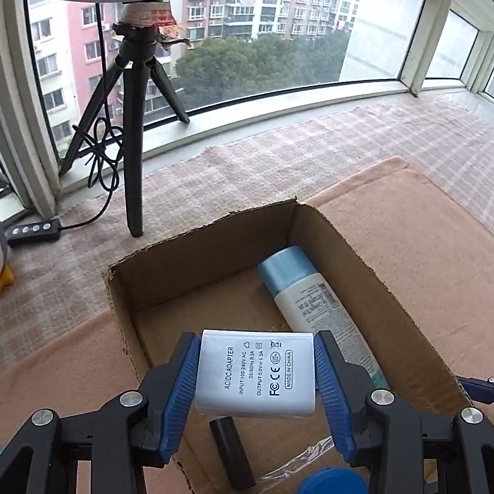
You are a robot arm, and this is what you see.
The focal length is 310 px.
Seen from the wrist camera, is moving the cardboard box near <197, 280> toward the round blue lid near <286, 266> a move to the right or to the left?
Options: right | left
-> right
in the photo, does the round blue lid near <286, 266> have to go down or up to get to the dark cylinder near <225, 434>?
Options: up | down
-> down
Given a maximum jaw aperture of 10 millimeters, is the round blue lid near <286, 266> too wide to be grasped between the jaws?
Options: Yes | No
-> Yes
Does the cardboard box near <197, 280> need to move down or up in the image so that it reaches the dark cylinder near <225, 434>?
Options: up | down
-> down
